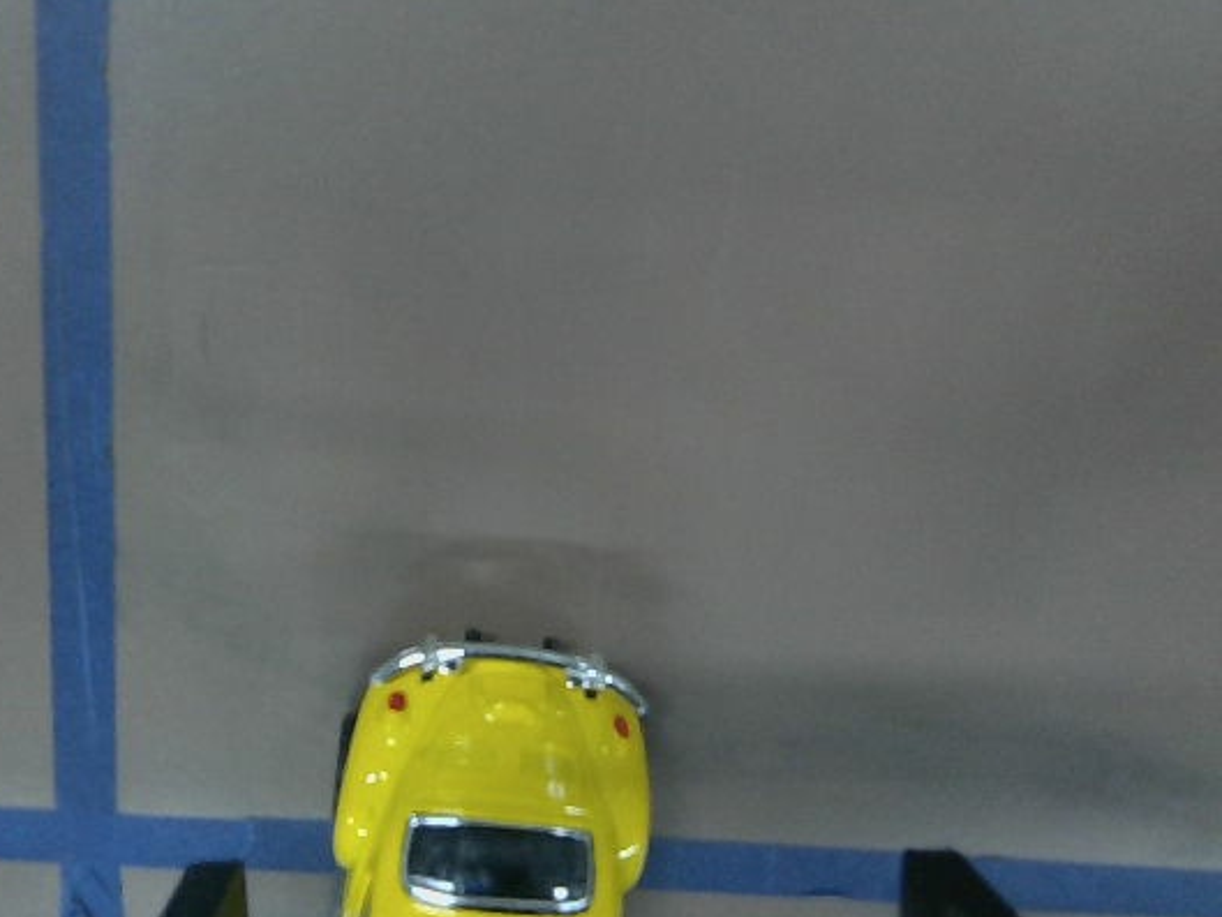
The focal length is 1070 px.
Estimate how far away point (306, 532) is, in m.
0.167
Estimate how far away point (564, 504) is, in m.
0.167
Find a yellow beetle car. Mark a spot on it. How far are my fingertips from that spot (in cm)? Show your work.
Where the fingertips would meet: pixel (568, 886), depth ≈ 16.0 cm
Yellow beetle car: pixel (490, 865), depth ≈ 14.7 cm
Ahead = object depth - fingertip depth = 14.7 - 16.0 = -1.3 cm
Right of the fingertips ≈ -1.2 cm
Down from the fingertips ≈ -0.8 cm
Distance = sqrt(ahead^2 + right^2 + down^2) = sqrt((-1.3)^2 + (-1.2)^2 + (-0.8)^2) = 1.9 cm
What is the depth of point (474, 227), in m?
0.155
